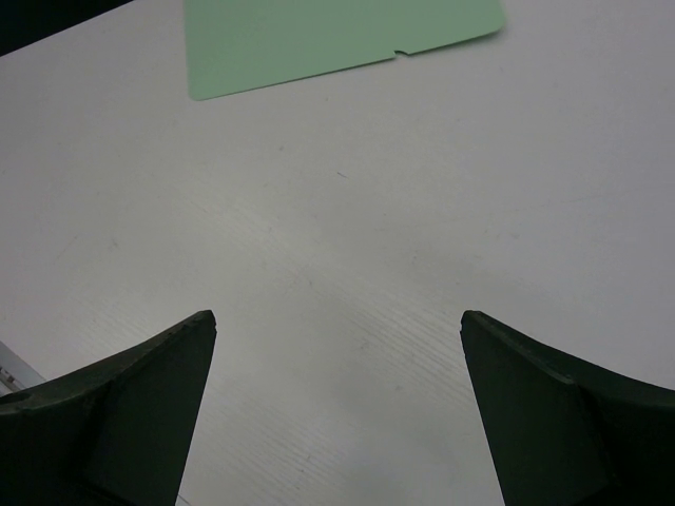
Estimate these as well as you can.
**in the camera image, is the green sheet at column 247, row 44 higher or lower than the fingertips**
higher

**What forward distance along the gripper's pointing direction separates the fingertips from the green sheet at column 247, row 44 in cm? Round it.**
35

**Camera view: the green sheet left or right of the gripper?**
left

